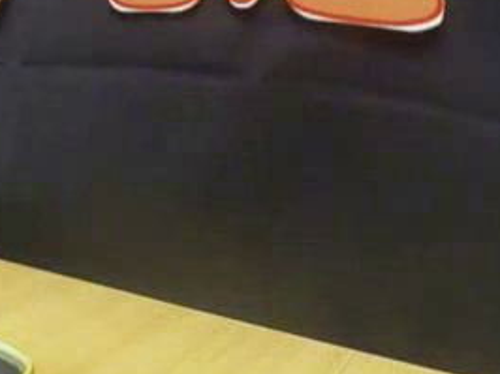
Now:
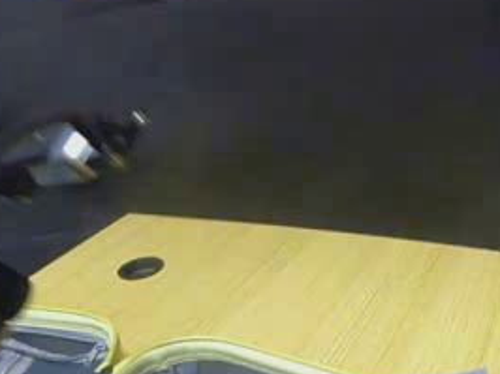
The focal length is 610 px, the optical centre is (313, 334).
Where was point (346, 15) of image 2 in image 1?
[121, 97]
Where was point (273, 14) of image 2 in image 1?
[73, 89]
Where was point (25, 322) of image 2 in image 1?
out of view
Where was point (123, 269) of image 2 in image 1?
out of view
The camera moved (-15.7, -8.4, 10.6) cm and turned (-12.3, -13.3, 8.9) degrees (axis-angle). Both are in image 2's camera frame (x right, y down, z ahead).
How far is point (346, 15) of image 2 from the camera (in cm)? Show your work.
Match in image 1: (121, 97)
Lens distortion: too large to triangulate
Depth ≈ 46.1 cm
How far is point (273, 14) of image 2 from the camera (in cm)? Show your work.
Match in image 1: (73, 89)
Lens distortion: too large to triangulate
Depth ≈ 48.3 cm
